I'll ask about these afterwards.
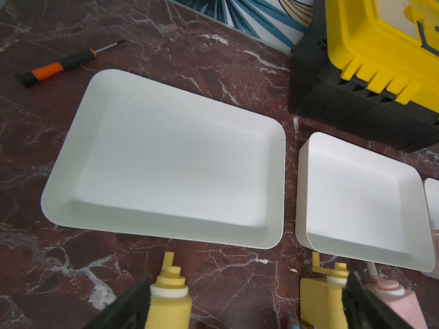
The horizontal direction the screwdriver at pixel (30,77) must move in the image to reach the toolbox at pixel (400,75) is right.
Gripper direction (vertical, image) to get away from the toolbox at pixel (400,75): down.
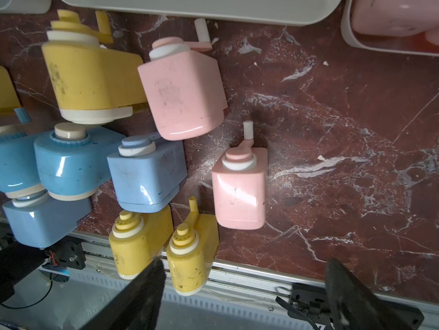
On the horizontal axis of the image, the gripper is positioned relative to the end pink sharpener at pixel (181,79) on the right.
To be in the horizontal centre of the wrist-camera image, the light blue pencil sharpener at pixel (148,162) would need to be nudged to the right.
